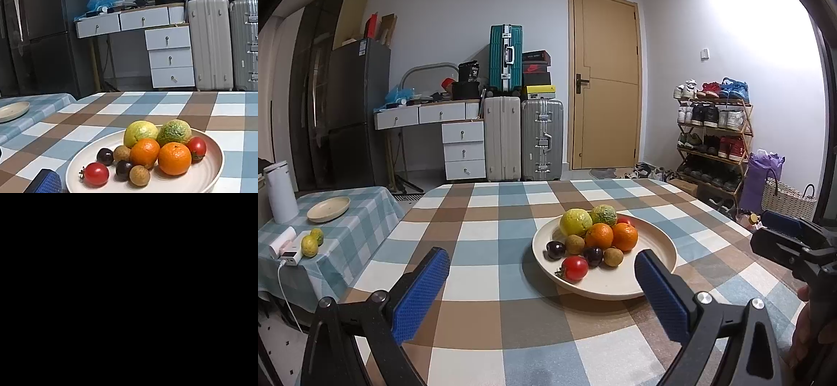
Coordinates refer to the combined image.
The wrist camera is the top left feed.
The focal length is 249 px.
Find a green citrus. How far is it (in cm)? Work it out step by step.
Position in the image: (173, 132)
Edge pixels: (158, 133), (191, 130)
Size in the image = √((191 - 158)² + (133 - 130)²) = 33 px
Physical size ≈ 4.7 cm
Depth = focal length · physical size / size in the image = 249 · 4.7 / 33 = 35.5 cm
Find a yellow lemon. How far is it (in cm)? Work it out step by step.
Position in the image: (140, 133)
Edge pixels: (123, 137), (156, 126)
Size in the image = √((156 - 123)² + (137 - 126)²) = 35 px
Physical size ≈ 5.1 cm
Depth = focal length · physical size / size in the image = 249 · 5.1 / 35 = 36.3 cm
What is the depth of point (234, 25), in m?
1.891
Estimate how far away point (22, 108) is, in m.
0.954
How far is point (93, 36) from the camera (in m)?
2.319
